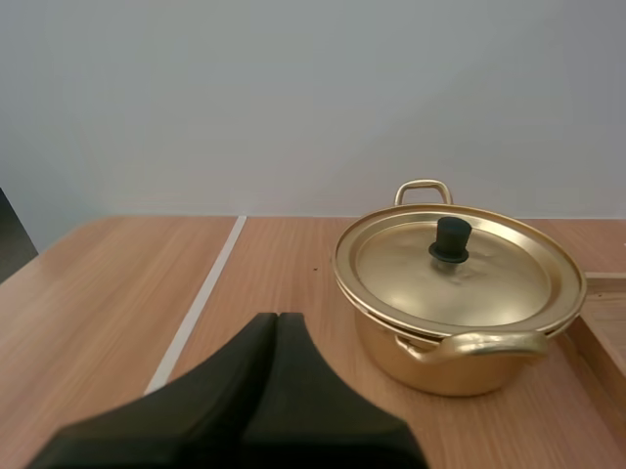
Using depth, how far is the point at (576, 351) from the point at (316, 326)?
20.3 cm
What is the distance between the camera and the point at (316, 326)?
32.3 cm
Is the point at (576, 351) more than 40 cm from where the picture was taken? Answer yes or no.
no
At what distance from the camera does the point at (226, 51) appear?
40.0 cm
